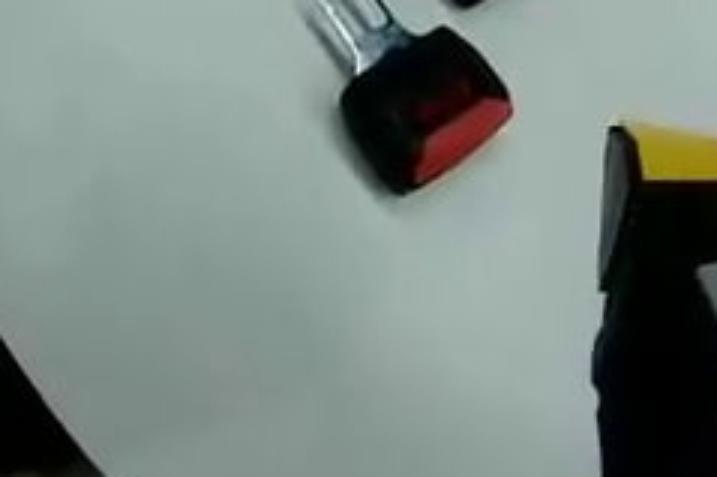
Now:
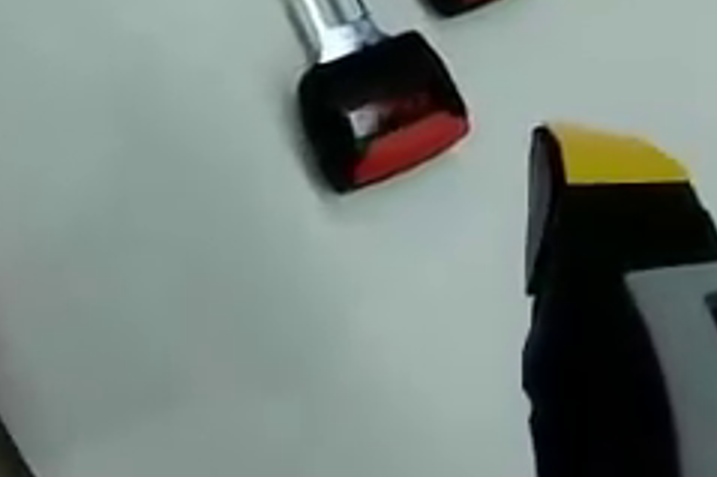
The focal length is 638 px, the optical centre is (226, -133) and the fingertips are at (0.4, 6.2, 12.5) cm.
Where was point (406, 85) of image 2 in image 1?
[447, 80]
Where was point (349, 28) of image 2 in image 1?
[377, 35]
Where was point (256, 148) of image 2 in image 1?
[304, 162]
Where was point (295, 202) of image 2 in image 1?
[353, 208]
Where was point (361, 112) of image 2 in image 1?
[409, 114]
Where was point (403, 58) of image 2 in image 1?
[438, 54]
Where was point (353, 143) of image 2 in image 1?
[407, 145]
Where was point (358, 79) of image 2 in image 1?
[400, 83]
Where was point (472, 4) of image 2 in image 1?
out of view
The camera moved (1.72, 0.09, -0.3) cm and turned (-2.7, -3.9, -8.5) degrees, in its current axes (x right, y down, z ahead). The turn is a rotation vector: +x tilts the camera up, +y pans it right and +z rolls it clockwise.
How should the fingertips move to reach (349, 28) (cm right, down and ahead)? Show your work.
Same point in image 1: (377, 35)
Lens distortion: small
Without the rotation = (377, 35) rotated by (2.7, 3.9, 8.5) degrees = (397, 30)
Shift in x = 397 − 349 = 48 px
Pixels from centre = 397 − 226 = 171 px
Depth = (focal length × move right − pixels from centre × move ahead) ÷ shift = (638 × 1.72 − 171 × (-0.3)) ÷ 48 = (1097.36 − (-51.3)) ÷ 48 = 1148.66 ÷ 48 = 23.9 cm
Right of the camera ≈ 4.8 cm
Down from the camera ≈ 6.3 cm
From the fingertips = (right, down, depth) − fingertips = (4.8, 6.3, 23.9) − (0.4, 6.2, 12.5) = (4.4, 0.1, 11.4) cm
If I closed now, would that point be between the fingertips? no
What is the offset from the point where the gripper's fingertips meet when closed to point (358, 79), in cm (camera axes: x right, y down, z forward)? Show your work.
Same point in image 1: (400, 83)
Lens distortion: large, but it has little effect on this depth
Without the rotation = (400, 83) rotated by (2.7, 3.9, 8.5) degrees = (412, 80)
Shift in x = 412 − 358 = 54 px
Pixels from centre = 412 − 226 = 186 px
Depth = (focal length × move right − pixels from centre × move ahead) ÷ shift = (638 × 1.72 − 186 × (-0.3)) ÷ 54 = (1097.36 − (-55.8)) ÷ 54 = 1153.16 ÷ 54 = 21.4 cm
Right of the camera ≈ 4.7 cm
Down from the camera ≈ 7.5 cm
From the fingertips = (right, down, depth) − fingertips = (4.7, 7.5, 21.4) − (0.4, 6.2, 12.5) = (4.3, 1.3, 8.9) cm
If I closed now, would that point be between the fingertips? no
